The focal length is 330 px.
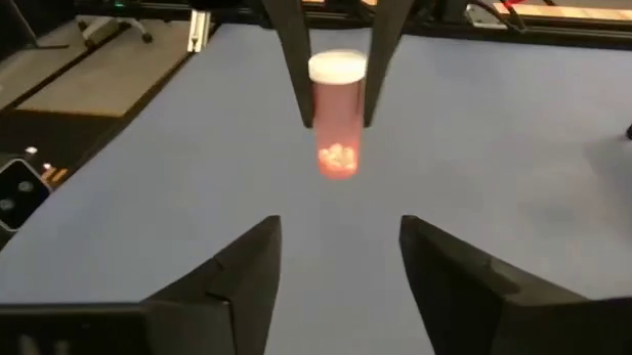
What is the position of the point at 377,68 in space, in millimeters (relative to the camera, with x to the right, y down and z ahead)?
(28, -50, 152)

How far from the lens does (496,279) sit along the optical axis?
0.065 meters

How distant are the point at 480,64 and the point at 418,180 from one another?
256mm

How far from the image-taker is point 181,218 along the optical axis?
26.5cm

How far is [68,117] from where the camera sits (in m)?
1.819

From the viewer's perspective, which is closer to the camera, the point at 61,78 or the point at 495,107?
the point at 495,107

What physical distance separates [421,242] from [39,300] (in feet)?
0.827

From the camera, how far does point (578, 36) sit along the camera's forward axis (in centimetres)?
48.3

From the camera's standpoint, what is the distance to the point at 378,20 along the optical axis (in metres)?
0.150

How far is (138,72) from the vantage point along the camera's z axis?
2180 mm

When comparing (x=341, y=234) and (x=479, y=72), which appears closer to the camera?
(x=341, y=234)

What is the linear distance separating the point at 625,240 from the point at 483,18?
382 millimetres

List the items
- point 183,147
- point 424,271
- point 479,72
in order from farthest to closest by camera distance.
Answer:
point 479,72
point 183,147
point 424,271

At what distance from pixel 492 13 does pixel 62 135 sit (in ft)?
6.495

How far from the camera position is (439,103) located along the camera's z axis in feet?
1.245

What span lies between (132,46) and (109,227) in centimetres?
269.1

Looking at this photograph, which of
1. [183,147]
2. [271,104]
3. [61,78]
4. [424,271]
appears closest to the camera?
[424,271]

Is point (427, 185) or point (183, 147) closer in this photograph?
point (427, 185)

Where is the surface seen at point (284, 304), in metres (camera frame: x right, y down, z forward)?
(-0.020, 0.082, 0.216)

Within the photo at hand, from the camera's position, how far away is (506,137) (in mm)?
336

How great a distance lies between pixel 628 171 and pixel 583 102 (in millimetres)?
118

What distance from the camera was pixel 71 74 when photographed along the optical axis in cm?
216.9

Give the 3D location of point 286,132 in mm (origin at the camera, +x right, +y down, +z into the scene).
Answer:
(-30, -46, 344)
